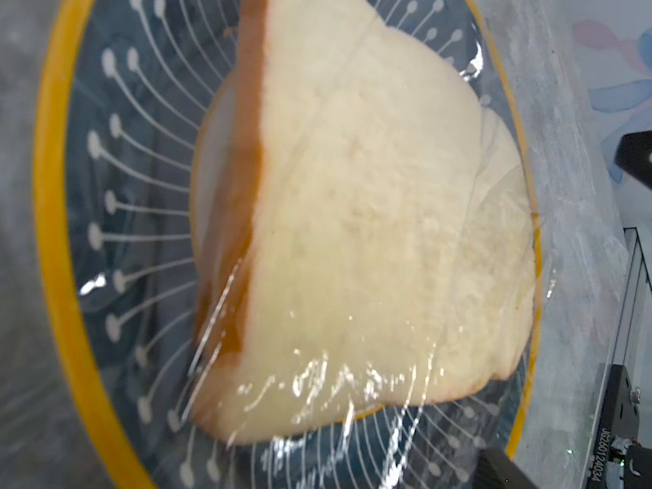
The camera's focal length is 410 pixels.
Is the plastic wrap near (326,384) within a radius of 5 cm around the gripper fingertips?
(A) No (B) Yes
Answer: (B)
